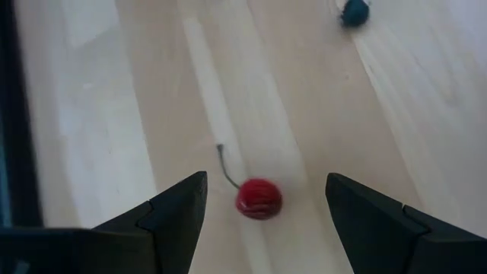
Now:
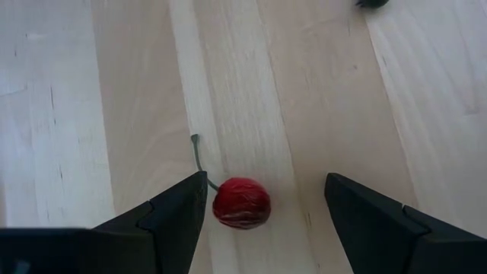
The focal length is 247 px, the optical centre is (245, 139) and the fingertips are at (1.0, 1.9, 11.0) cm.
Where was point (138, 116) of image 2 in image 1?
[173, 134]
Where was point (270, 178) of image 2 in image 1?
[284, 177]
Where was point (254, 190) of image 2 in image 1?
[266, 188]
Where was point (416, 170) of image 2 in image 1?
[413, 167]
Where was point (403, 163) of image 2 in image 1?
[401, 160]
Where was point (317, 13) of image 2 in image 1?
[310, 36]
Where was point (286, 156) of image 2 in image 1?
[297, 157]
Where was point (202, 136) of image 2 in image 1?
[226, 145]
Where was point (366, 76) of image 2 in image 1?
[357, 84]
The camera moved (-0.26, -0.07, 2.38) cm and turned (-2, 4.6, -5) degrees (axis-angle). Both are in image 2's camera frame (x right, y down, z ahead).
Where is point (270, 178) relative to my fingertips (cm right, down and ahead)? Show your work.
Same point in image 1: (284, 177)
Lens distortion: small
With the camera's turn undone = (284, 177) rotated by (2, -4.6, 5) degrees = (261, 170)
Parallax in x = 261 - 270 = -9 px, too small to triangulate
Depth ≈ 11.3 cm
Right of the camera = (x - centre x) × depth / focal length = (270 - 245) × 11.3 / 247 = 1.1 cm
Down from the camera = (y - centre y) × depth / focal length = (178 - 139) × 11.3 / 247 = 1.8 cm
From the fingertips = (right, down, depth) - fingertips = (1.1, 1.8, 11.3) - (1.0, 1.9, 11.0) = (0.1, -0.1, 0.3) cm
Is that point where the fingertips would close? yes
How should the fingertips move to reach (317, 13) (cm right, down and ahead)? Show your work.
Same point in image 1: (310, 36)
Lens distortion: small
With the camera's turn undone = (310, 36) rotated by (2, -4.6, 5) degrees = (299, 33)
Parallax in y = 33 - 13 = 20 px
Pixels from centre = 33 - 139 = -106 px
Depth = (focal length × move down - pixels from centre × move ahead) / parallax = (247 × (-0.07) - (-106) × 2.38) / 20 = (-17.29 - (-252.28)) / 20 = 234.99 / 20 = 11.7 cm
Right of the camera = (x - centre x) × depth / focal length = (317 - 245) × 11.7 / 247 = 3.4 cm
Down from the camera = (y - centre y) × depth / focal length = (13 - 139) × 11.7 / 247 = -6.0 cm
From the fingertips = (right, down, depth) - fingertips = (3.4, -6.0, 11.7) - (1.0, 1.9, 11.0) = (2.4, -7.9, 0.7) cm
Is that point where the fingertips would close? no
